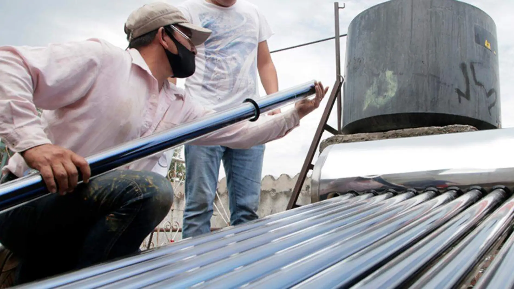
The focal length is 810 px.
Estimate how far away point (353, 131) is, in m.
4.686
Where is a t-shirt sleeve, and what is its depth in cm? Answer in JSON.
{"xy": [263, 28], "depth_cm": 435.5}
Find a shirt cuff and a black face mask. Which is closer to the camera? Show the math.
Shirt cuff: pixel (26, 139), depth ≈ 260.6 cm
Black face mask: pixel (180, 59), depth ≈ 329.4 cm
Compare the depths: 260.6 < 329.4
Answer: shirt cuff
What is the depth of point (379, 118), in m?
4.440
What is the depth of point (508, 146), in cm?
324.3
